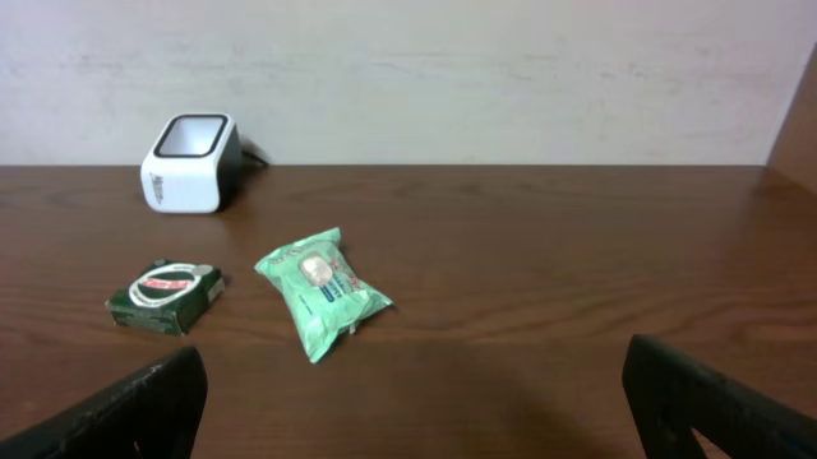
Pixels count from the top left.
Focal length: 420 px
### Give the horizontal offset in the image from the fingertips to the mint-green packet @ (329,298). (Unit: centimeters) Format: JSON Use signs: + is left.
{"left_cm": 5.8}

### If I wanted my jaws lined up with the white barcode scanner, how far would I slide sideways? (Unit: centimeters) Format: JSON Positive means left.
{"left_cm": 24.0}

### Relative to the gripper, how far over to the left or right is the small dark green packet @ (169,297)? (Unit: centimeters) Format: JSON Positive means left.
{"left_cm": 18.6}

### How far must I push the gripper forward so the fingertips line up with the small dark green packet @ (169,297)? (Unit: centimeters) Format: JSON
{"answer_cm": 19.7}

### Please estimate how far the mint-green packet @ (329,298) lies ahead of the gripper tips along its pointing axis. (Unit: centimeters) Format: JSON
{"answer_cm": 19.1}

